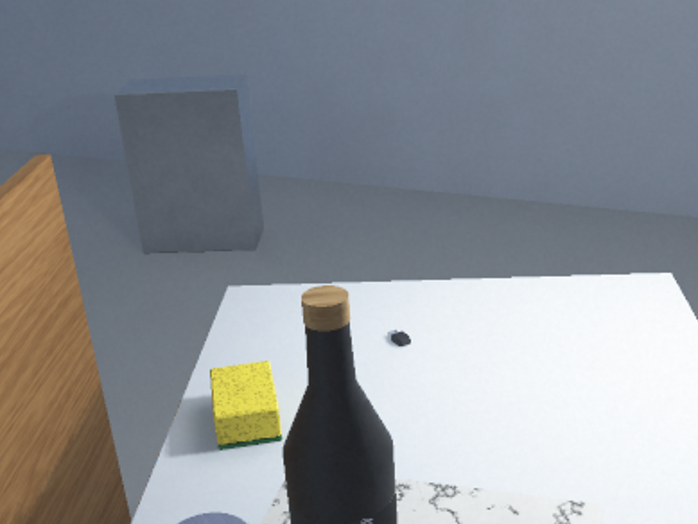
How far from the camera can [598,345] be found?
1.11 meters

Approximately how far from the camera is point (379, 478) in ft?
2.03

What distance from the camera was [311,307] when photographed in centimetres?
58.2

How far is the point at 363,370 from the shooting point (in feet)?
3.58

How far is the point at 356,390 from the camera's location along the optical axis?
0.61m

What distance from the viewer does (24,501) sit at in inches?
44.84

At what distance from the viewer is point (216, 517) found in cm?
81.2

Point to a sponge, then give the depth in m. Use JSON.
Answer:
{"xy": [244, 406], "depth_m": 0.963}

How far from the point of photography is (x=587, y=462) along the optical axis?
90.6 centimetres

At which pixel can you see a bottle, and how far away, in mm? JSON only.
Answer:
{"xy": [343, 506], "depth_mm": 615}
